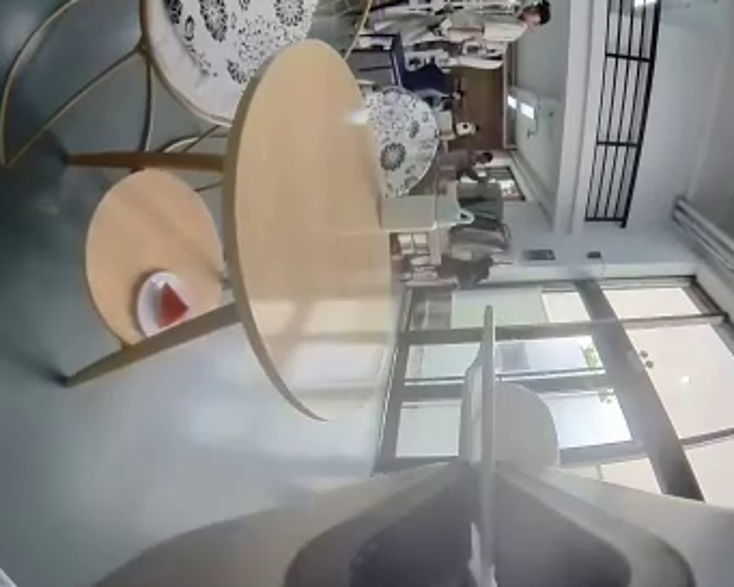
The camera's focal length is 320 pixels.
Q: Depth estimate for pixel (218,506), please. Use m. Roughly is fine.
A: 1.0 m.
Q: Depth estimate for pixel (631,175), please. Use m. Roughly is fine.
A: 3.7 m.
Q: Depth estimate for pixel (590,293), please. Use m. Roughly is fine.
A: 3.4 m.
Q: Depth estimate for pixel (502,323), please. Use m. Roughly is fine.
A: 3.5 m.
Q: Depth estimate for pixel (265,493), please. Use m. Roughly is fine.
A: 1.3 m.
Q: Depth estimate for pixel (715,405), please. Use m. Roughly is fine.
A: 1.8 m.
